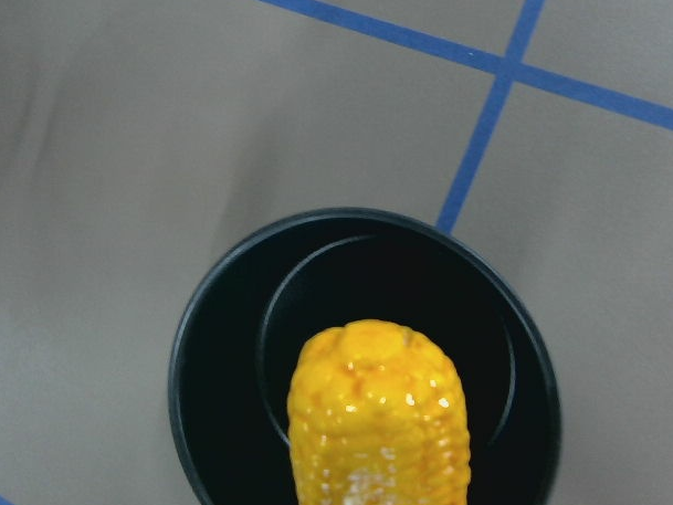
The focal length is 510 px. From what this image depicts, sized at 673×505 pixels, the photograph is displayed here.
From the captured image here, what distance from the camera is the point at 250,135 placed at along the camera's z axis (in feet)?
1.05

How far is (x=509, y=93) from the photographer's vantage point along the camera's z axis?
0.28 metres

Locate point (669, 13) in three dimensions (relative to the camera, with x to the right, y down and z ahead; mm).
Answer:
(170, -122, 261)

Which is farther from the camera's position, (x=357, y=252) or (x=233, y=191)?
(x=233, y=191)

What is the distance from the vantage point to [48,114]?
35.6 centimetres

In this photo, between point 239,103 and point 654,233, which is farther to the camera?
point 239,103

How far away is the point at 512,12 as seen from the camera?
0.28 m

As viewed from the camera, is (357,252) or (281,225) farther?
(357,252)

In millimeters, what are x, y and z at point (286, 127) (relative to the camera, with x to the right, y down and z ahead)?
(-31, -77, 313)

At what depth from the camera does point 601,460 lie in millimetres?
273

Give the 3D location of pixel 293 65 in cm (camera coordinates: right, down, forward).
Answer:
(-2.6, -11.4, 31.1)

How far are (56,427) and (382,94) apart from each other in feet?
1.05

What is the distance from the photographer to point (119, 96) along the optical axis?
341 mm

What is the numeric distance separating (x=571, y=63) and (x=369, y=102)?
0.11 m

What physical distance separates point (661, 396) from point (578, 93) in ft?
0.54

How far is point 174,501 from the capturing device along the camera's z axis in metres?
0.34

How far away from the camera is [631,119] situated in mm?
266

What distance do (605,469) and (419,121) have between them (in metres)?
0.21

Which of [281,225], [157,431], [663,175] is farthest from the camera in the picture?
[157,431]

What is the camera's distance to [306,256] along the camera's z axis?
0.29 metres

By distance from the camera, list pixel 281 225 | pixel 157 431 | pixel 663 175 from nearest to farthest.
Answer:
pixel 281 225 < pixel 663 175 < pixel 157 431

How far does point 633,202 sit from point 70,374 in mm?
371

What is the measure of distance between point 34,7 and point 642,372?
451 millimetres
